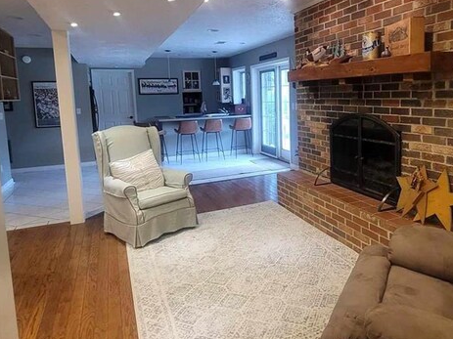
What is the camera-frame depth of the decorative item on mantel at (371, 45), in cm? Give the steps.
Edges: (371, 31), (371, 59)
Physical size across the line of sight: about 24.0 cm
Apparent size = 59 - 31 = 28 px
Focal length: about 330 px
Distance = focal length * physical size / apparent size = 330 * 24.0 / 28 = 282.9 cm
